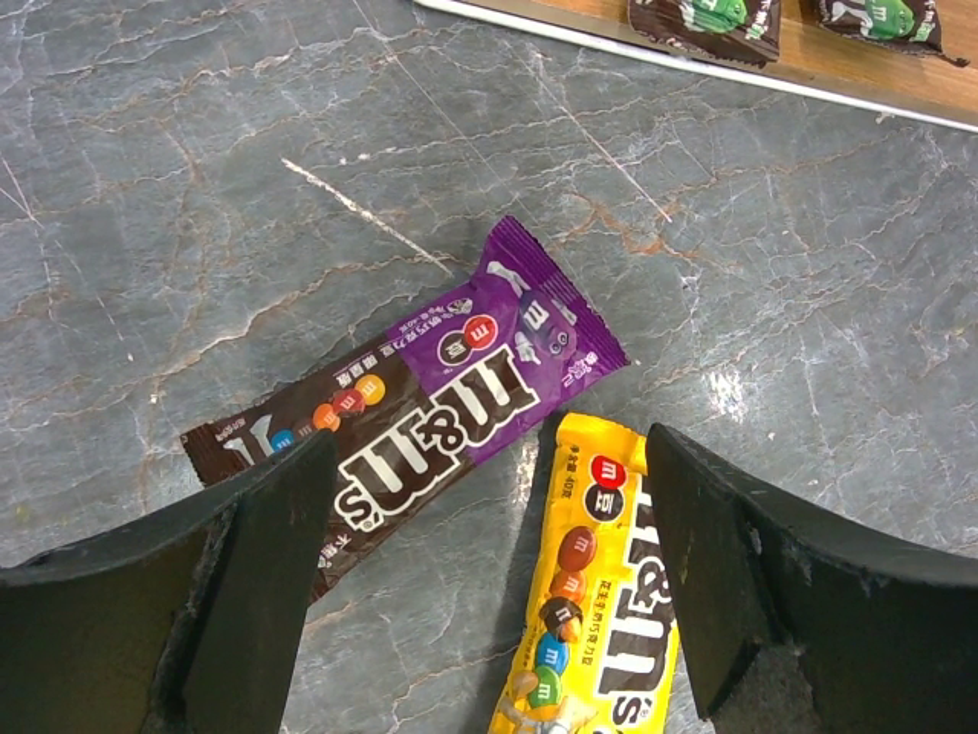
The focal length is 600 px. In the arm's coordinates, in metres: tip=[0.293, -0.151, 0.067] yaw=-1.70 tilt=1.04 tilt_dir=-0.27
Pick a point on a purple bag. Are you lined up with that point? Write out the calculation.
Purple bag: at (460, 378)
Going straight down, the gripper lands at: (462, 446)
Offset right in the image ≈ -0.002 m
Offset up in the image ≈ 0.021 m
Image right, in the arm's axes = (cos(yaw), sin(yaw)) = (cos(-1.70), sin(-1.70)) = (-0.129, -0.992)
Image up, in the arm's axes = (-sin(yaw), cos(yaw)) = (0.992, -0.129)
Move = offset right · image right + offset up · image up = -0.002 · (-0.129, -0.992) + 0.021 · (0.992, -0.129) = (0.021, -0.001) m
New position = tip + move = (0.293, -0.151) + (0.021, -0.001) = (0.314, -0.152) m
Distance to move = √(0.021² + (-0.001)²) = 0.021 m
Lined up (within 0.02 m)? 0.021 ≥ 0.02, so no
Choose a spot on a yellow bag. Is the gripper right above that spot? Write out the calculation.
Yellow bag: at (592, 672)
Going straight down, the gripper lands at: (462, 446)
Offset right in the image ≈ 0.039 m
Offset up in the image ≈ -0.069 m
Image right, in the arm's axes = (cos(yaw), sin(yaw)) = (cos(-1.70), sin(-1.70)) = (-0.129, -0.992)
Image up, in the arm's axes = (-sin(yaw), cos(yaw)) = (0.992, -0.129)
Move = offset right · image right + offset up · image up = 0.039 · (-0.129, -0.992) + (-0.069) · (0.992, -0.129) = (-0.073, -0.030) m
New position = tip + move = (0.293, -0.151) + (-0.073, -0.030) = (0.220, -0.181) m
Distance to move = √((-0.073)² + (-0.030)²) = 0.079 m
Lined up (within 0.02 m)? 0.079 ≥ 0.02, so no
